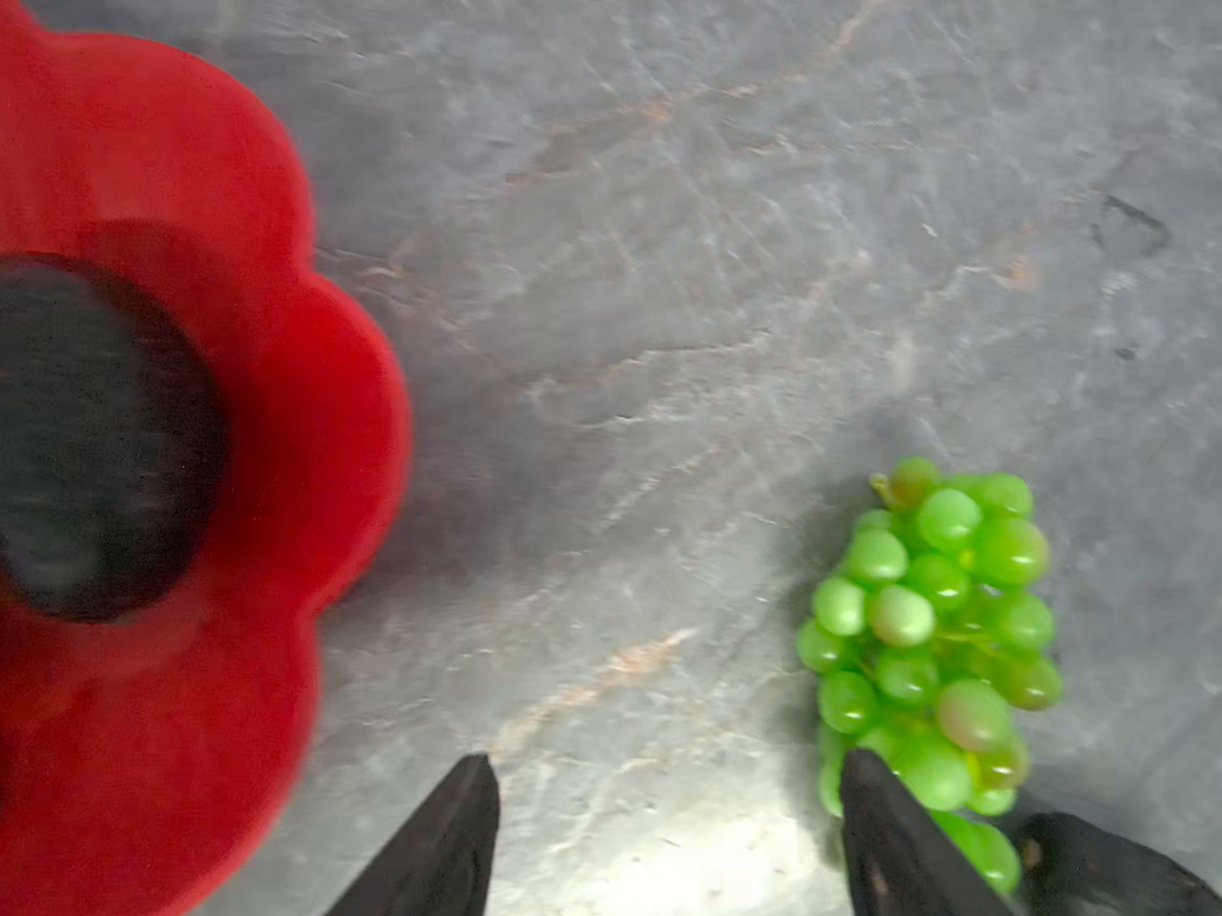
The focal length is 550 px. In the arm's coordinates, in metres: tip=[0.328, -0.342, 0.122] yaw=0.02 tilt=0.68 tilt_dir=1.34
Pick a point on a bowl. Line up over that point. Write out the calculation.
Bowl: pixel (274, 336)
Where the gripper would land: (590, 687)
Error right in the picture ≈ -0.101 m
Error up in the picture ≈ 0.104 m
Picture right, in the arm's axes = (cos(yaw), sin(yaw)) = (cos(0.02), sin(0.02)) = (1.000, 0.020)
Picture up, in the arm's axes = (-sin(yaw), cos(yaw)) = (-0.020, 1.000)
Move = error right · picture right + error up · picture up = -0.101 · (1.000, 0.020) + 0.104 · (-0.020, 1.000) = (-0.103, 0.102) m
Goal = tip + move = (0.328, -0.342) + (-0.103, 0.102) = (0.225, -0.240) m
Distance to move = √((-0.103)² + 0.102²) = 0.145 m
Lined up before the move (within 0.02 m)? 0.145 ≥ 0.02, so no
